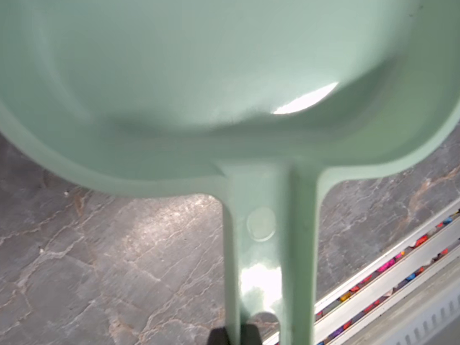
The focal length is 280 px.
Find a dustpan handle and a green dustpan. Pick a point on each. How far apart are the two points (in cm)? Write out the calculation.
Dustpan handle: at (270, 202), depth ≈ 8.7 cm
Green dustpan: at (248, 69), depth ≈ 9.9 cm
Offset across the image ≈ 4.3 cm
Depth offset = 9.9 − 8.7 = 1.2 cm
Distance = √(offset across the image² + depth offset²) = √(4.3² + 1.2²) = 4.5 cm
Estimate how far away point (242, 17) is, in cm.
9.4
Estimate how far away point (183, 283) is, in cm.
18.6
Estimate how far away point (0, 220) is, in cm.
14.4
